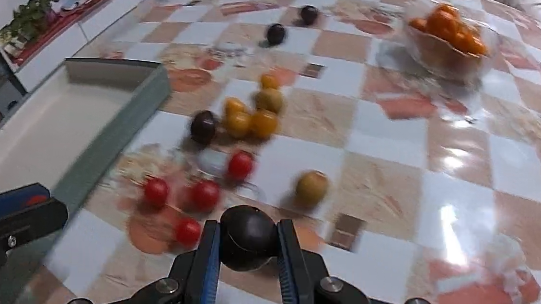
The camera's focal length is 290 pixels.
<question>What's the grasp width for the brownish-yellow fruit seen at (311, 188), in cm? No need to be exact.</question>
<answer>2 cm</answer>
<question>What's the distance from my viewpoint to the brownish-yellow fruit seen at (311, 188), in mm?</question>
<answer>183 mm</answer>
